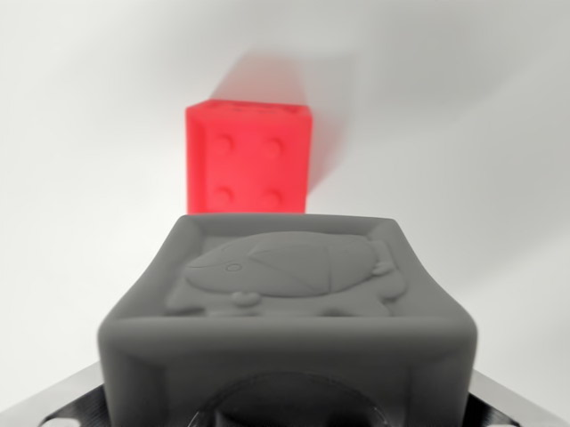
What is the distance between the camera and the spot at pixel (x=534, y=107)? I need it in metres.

0.24

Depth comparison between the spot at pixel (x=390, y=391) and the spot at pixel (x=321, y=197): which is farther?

spot at pixel (x=321, y=197)

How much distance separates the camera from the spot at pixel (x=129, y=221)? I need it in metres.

0.26

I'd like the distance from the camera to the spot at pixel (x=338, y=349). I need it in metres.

0.07

